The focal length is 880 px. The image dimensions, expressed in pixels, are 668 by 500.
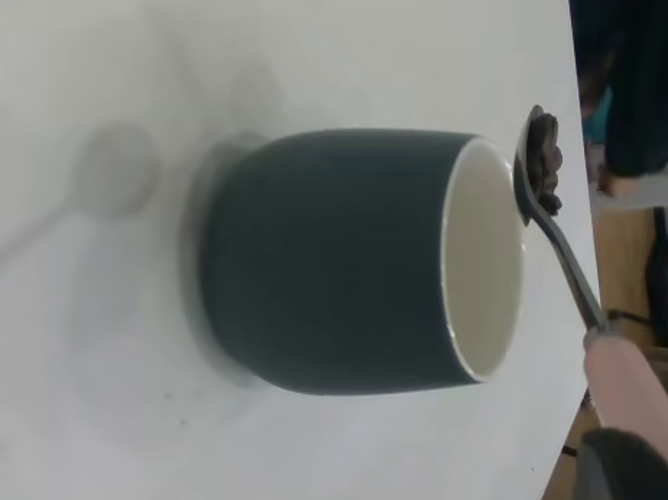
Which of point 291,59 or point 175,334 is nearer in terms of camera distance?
point 175,334

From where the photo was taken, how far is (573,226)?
733 mm

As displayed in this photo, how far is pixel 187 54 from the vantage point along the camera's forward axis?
30.6cm

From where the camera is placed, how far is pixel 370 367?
10.77 inches

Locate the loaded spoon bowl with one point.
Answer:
(542, 164)

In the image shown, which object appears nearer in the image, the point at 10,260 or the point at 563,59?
the point at 10,260

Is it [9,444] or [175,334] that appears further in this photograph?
[175,334]

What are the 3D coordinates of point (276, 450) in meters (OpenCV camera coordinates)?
(-0.022, 0.079, 0.343)

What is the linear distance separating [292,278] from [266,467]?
0.099 meters

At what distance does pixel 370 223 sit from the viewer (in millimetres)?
263

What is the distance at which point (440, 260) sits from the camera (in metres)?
0.254

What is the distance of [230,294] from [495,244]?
96mm

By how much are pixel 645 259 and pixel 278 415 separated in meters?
4.520

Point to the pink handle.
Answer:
(651, 414)

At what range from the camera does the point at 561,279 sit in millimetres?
712

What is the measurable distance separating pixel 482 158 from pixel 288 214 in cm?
6.8

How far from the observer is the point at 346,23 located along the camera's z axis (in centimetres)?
40.6

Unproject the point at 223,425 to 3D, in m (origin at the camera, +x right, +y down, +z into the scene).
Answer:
(-0.040, 0.063, 0.314)

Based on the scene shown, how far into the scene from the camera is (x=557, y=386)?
2.269ft
